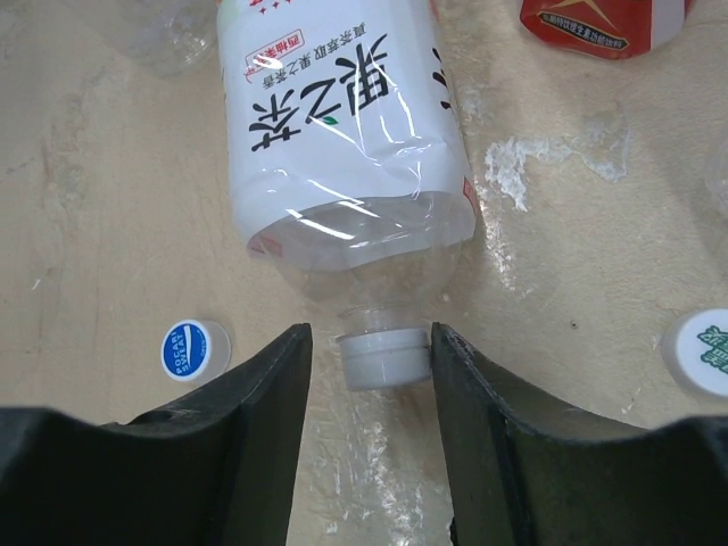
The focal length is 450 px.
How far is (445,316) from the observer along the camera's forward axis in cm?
18.8

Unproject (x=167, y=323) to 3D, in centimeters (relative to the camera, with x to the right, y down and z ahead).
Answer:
(-10.7, 2.3, 23.2)

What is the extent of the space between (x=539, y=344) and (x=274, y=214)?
0.366 ft

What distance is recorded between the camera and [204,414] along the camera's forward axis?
75 millimetres

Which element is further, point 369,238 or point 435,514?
point 435,514

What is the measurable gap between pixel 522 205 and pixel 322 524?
158 mm

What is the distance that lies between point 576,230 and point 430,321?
0.226 feet

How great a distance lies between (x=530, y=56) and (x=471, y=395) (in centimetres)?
16.9

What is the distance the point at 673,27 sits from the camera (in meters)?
0.168

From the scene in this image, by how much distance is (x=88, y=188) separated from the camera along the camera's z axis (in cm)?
27.2

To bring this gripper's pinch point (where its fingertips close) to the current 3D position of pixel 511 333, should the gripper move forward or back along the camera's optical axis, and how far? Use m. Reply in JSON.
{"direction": "forward", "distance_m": 0.029}

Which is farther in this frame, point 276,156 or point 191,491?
point 276,156

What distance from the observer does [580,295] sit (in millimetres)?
173

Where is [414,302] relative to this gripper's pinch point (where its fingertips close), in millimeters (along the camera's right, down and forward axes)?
(19, -9, 37)

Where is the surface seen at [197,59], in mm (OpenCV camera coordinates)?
(-105, -131, 264)

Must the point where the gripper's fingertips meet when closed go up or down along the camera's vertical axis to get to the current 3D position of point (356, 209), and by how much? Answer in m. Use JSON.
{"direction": "up", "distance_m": 0.039}

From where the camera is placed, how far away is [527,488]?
62 mm

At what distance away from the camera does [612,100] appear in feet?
0.602

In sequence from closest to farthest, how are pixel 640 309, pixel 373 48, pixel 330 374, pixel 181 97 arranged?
pixel 373 48 → pixel 640 309 → pixel 330 374 → pixel 181 97

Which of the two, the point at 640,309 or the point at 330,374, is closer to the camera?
the point at 640,309

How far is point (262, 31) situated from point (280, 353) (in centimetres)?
10.8

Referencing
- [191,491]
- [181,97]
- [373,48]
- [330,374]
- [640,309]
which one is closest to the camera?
[191,491]

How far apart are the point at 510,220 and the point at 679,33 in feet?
0.333

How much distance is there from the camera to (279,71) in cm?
14.3

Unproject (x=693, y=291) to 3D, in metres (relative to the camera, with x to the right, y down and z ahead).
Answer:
(0.117, 0.004, 0.161)

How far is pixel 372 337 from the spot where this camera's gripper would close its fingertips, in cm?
1.4

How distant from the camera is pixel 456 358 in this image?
0.367 feet
